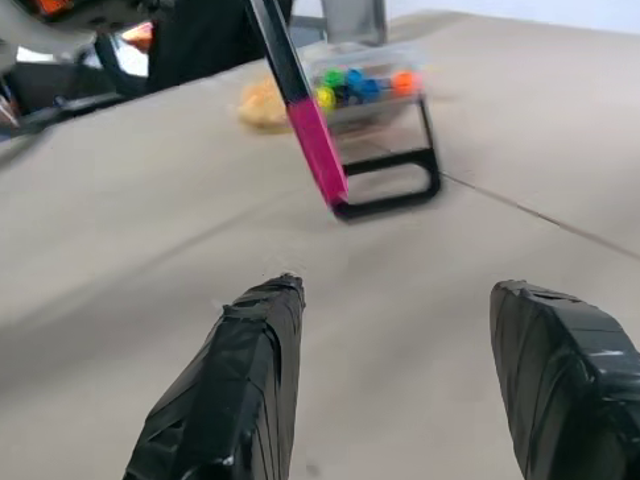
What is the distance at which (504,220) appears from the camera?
0.993ft

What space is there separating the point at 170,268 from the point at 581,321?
0.281m

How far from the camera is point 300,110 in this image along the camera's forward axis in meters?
0.182

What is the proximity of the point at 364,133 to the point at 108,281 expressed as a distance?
214 millimetres

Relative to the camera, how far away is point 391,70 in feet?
1.097

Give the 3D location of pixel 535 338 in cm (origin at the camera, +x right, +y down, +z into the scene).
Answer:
(3.3, 1.5, 7.6)

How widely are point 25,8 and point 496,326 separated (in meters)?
0.178

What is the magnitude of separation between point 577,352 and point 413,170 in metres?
0.299

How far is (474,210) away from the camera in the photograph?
0.316 m

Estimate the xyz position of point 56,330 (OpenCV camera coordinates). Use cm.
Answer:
(-14.6, 5.0, 28.9)

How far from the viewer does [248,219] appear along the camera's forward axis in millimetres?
352

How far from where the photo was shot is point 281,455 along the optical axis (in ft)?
0.246

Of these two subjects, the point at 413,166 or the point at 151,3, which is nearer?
the point at 151,3

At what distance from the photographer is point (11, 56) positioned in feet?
0.627

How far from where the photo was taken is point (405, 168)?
359 mm

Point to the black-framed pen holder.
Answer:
(371, 121)

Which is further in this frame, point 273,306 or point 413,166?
point 413,166

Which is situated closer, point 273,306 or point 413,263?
point 273,306
